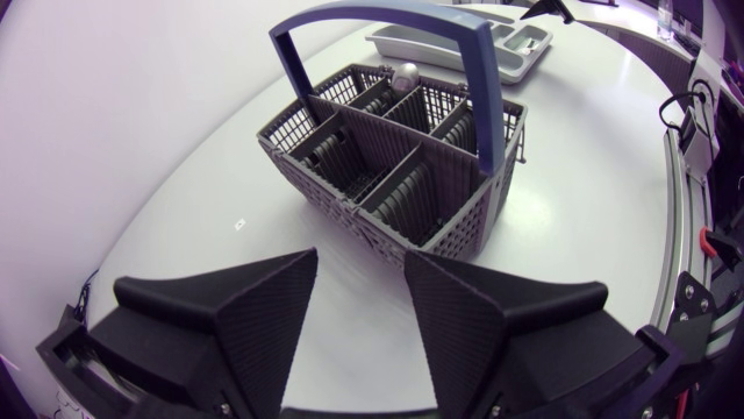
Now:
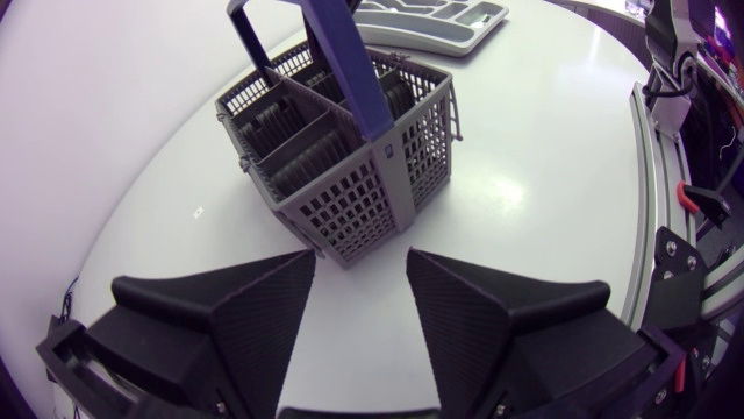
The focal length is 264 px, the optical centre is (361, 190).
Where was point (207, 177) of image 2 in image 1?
[247, 188]
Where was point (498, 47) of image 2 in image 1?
[542, 74]
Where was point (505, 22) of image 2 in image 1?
[549, 48]
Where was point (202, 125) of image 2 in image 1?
[237, 132]
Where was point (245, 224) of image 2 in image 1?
[292, 243]
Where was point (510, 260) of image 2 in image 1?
hidden
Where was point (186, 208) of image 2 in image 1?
[224, 219]
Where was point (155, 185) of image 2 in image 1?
[187, 189]
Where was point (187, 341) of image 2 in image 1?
on the gripper
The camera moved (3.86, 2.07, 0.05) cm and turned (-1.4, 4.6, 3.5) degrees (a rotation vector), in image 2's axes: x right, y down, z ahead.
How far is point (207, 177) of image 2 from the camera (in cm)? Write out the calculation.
Match in image 1: (247, 188)
Lens distortion: too large to triangulate
Estimated depth ≈ 38.5 cm
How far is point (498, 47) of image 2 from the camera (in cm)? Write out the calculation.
Match in image 1: (542, 74)
Lens distortion: too large to triangulate
Estimated depth ≈ 38.1 cm
